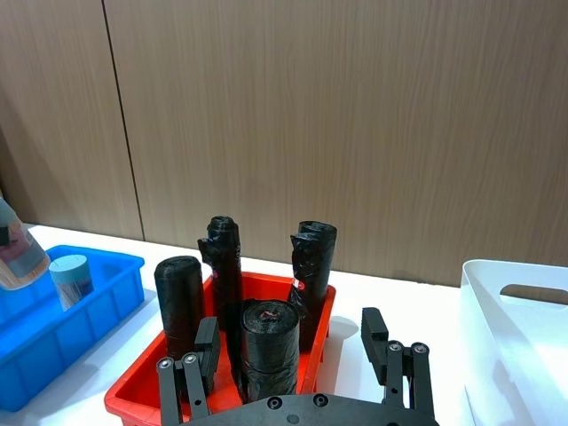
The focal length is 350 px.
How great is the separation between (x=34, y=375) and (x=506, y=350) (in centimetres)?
56.9

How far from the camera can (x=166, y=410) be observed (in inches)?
4.52

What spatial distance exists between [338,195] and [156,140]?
0.36 m

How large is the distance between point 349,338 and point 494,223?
0.980ft

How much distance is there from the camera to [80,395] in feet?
1.29

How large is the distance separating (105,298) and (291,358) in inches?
12.69

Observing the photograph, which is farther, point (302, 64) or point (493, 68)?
point (302, 64)

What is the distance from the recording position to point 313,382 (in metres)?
0.33

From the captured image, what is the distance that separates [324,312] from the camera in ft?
1.38

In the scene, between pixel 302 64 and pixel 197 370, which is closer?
pixel 197 370

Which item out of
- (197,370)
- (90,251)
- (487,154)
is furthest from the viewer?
(90,251)

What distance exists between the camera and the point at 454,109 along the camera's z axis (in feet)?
1.67

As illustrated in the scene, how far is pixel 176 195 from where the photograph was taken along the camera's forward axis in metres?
0.70

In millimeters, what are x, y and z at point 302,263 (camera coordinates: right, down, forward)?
(24, 60, 425)

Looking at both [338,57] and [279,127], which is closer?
[338,57]

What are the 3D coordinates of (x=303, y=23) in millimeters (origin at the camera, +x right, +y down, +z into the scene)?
(32, -290, 530)

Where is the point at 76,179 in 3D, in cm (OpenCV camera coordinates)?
(-45.4, -7.5, 76.7)

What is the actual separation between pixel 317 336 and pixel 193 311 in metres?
0.13

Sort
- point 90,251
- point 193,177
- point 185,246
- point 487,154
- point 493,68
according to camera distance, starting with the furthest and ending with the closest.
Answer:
point 185,246 > point 193,177 > point 90,251 > point 487,154 > point 493,68

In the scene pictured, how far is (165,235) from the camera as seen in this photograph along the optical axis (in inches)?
29.40

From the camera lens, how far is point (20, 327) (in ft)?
1.64

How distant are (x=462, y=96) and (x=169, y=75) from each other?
19.11 inches

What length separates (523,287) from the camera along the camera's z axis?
22.21 inches
